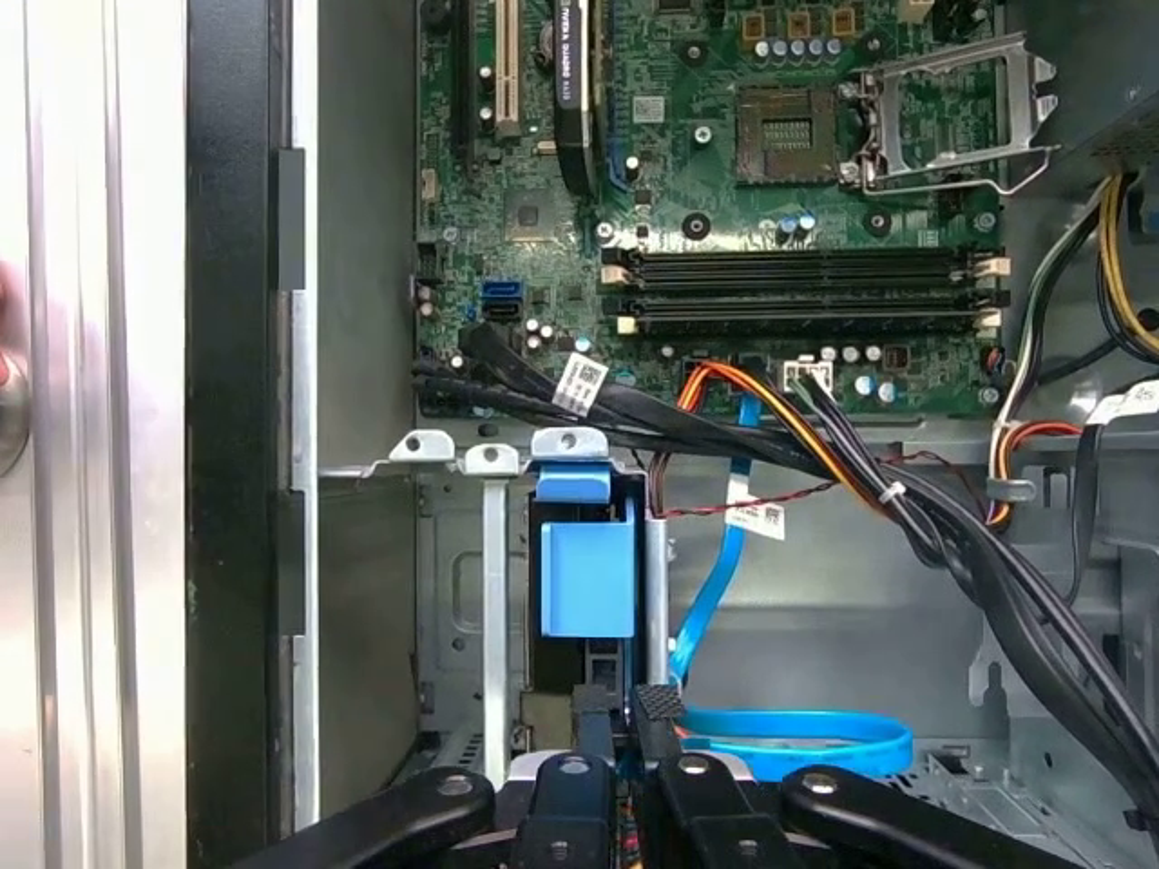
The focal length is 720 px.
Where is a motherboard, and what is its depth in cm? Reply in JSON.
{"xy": [649, 200], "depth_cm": 30.6}
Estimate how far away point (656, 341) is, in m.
0.302
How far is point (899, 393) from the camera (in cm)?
29.8
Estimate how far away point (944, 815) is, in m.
0.100
